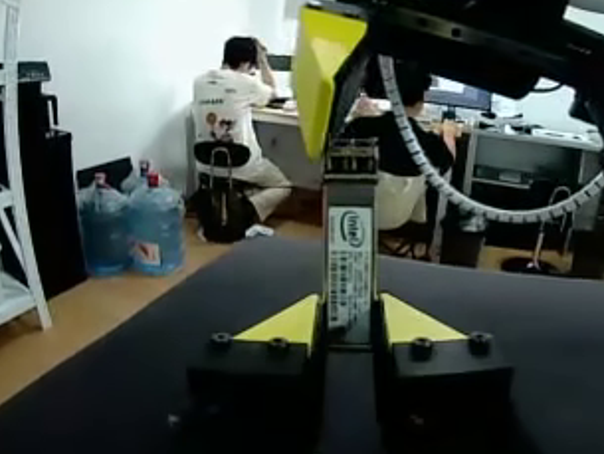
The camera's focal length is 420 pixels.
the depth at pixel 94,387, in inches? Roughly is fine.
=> The depth is 14 inches.
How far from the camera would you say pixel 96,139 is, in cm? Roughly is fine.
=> Depth: 212 centimeters.
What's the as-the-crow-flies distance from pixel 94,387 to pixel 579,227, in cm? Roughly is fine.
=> Straight line: 282 centimeters.
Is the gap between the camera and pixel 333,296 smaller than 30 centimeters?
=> Yes
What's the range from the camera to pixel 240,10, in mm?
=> The camera is 2898 millimeters from pixel 240,10.
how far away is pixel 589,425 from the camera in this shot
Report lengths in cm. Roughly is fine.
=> About 29 centimeters.
